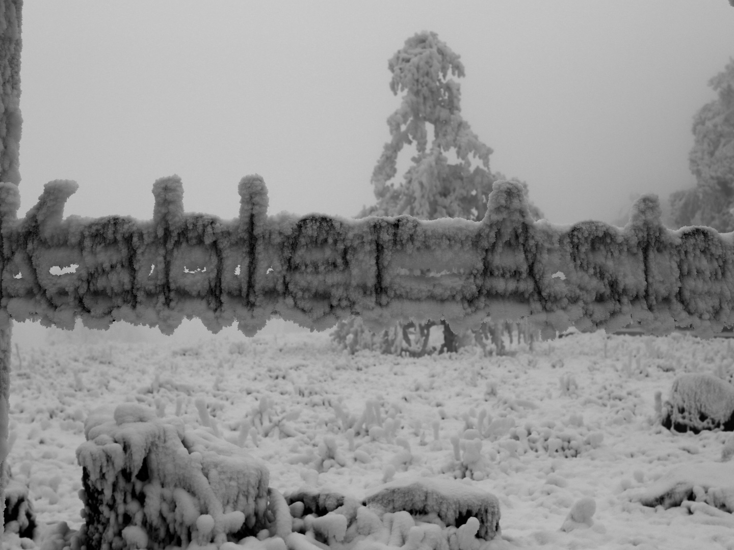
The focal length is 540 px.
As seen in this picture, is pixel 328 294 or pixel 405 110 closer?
pixel 328 294

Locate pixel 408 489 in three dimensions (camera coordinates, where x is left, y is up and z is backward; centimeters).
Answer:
(-21, -111, -279)

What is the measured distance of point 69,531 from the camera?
256 centimetres

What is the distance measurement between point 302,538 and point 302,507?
372 mm

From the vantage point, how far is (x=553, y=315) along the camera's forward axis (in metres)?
1.33

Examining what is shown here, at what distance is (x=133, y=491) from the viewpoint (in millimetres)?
2400

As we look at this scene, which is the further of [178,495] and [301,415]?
[301,415]

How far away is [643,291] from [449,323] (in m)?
0.49

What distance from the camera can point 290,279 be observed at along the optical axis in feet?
4.34

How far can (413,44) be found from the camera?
32.0 feet

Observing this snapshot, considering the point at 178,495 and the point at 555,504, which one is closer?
the point at 178,495

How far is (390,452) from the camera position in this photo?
4582 mm

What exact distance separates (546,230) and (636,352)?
308 inches

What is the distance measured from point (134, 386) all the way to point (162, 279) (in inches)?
217

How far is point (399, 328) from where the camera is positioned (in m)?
9.69

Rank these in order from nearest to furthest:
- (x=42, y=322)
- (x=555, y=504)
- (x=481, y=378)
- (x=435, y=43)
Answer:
(x=42, y=322), (x=555, y=504), (x=481, y=378), (x=435, y=43)

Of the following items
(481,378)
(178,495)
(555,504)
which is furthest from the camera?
(481,378)

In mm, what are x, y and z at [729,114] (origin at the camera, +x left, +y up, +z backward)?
(-8856, 3915, -12969)

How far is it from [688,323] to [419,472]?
323 centimetres

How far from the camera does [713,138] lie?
13111mm

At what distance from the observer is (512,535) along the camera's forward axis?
304 centimetres

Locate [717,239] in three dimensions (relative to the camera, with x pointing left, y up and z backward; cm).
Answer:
(-89, 9, -135)

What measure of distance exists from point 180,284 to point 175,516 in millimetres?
1478
